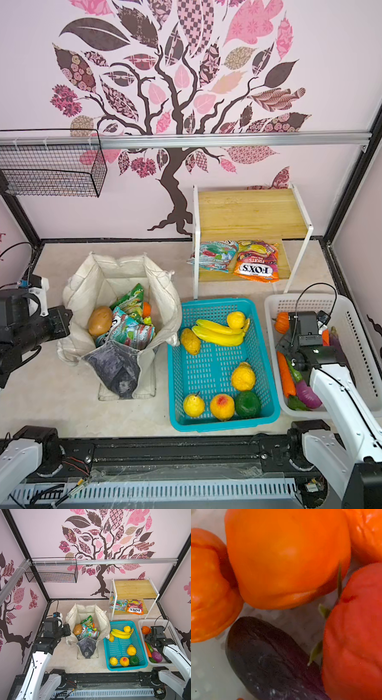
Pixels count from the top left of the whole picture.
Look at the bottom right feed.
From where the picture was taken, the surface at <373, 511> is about 0.14 metres away.
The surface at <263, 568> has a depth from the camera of 0.11 metres.
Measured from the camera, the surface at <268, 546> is 0.11 metres away.
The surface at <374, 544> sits 0.14 metres from the camera.
